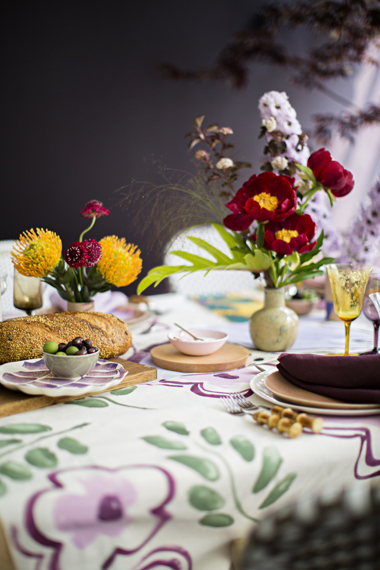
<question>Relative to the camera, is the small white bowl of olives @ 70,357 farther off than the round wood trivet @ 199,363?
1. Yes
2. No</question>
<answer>2</answer>
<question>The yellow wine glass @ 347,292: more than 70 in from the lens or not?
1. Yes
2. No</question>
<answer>2</answer>
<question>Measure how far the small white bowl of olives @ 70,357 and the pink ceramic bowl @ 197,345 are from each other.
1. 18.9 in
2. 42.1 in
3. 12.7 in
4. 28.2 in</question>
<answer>3</answer>
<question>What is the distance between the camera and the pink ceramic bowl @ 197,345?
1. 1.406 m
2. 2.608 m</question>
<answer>1</answer>
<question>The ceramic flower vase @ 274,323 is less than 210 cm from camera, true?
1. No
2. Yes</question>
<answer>2</answer>
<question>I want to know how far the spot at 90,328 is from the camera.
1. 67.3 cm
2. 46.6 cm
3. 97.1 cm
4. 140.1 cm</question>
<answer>4</answer>
